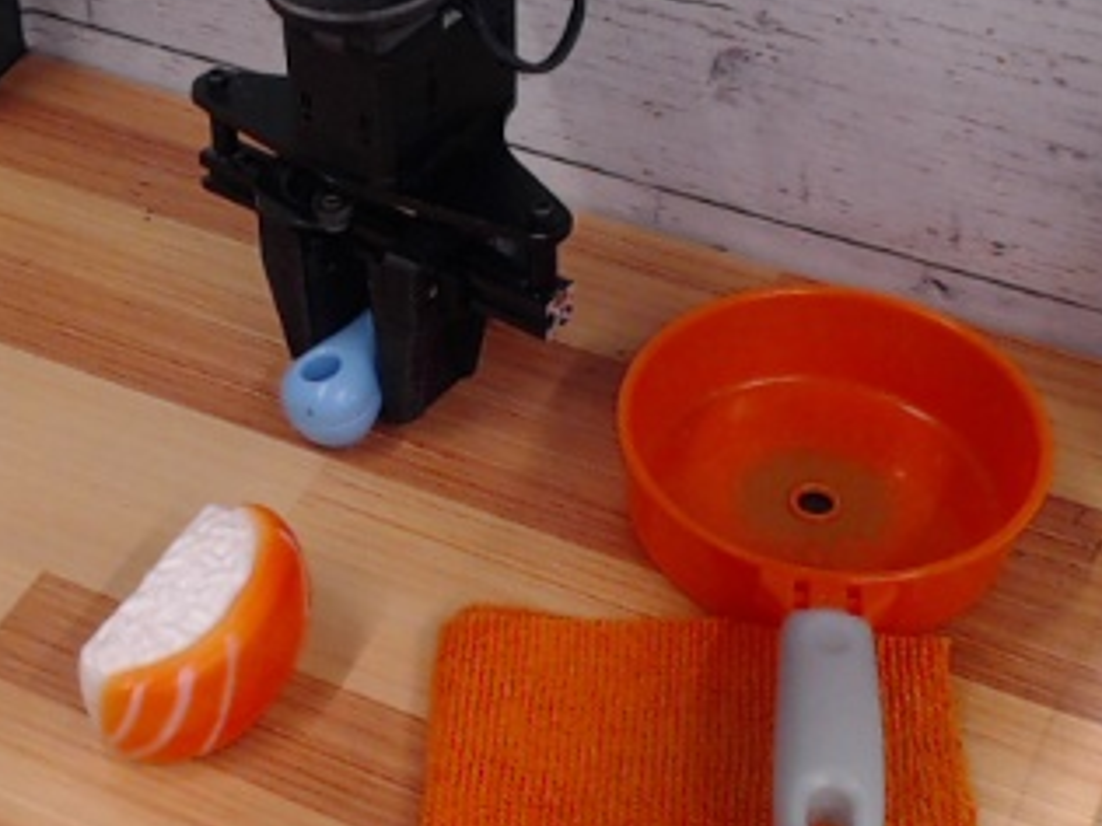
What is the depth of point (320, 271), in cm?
49.5
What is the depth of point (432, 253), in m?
0.461
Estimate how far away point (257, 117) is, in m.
0.478
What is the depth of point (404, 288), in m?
0.465
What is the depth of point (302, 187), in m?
0.483
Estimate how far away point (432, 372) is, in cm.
48.1
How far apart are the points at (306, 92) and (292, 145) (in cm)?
1.8
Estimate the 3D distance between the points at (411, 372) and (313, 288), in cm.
3.3
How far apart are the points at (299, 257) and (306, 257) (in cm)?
0.3
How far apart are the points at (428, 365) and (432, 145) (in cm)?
5.0
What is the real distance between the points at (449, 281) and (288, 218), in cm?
4.2
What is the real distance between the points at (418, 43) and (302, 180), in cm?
5.4
